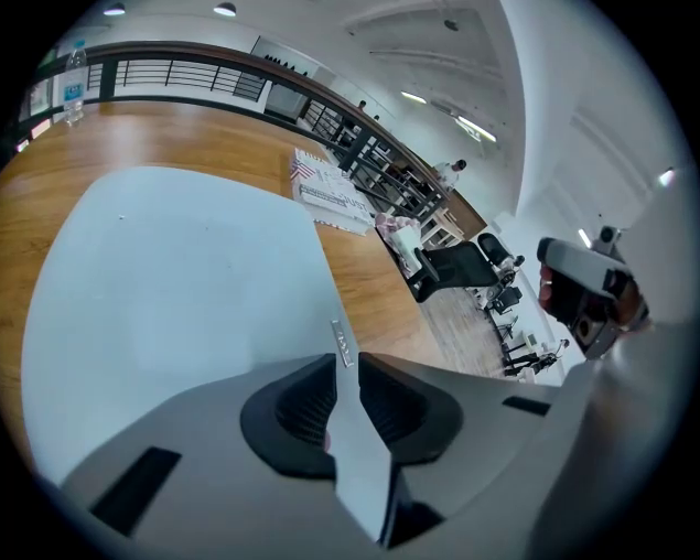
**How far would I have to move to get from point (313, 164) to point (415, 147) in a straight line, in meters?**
Approximately 6.52 m.

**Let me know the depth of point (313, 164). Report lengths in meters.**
Approximately 0.35 m.

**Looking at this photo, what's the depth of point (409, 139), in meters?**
Approximately 4.62 m.

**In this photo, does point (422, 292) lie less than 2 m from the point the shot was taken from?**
Yes.

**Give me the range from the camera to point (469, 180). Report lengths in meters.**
Approximately 3.82 m.

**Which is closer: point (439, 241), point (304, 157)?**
Point (304, 157).

